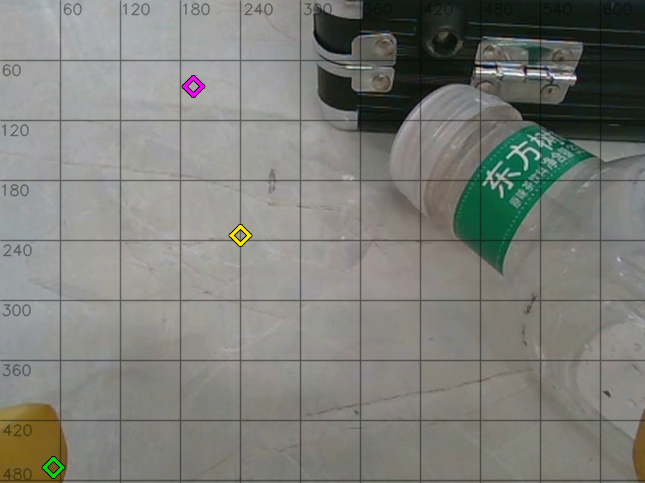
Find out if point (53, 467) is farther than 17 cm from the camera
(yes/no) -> No.
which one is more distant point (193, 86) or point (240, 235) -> point (193, 86)
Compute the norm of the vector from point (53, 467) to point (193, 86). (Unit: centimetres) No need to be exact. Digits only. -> 16
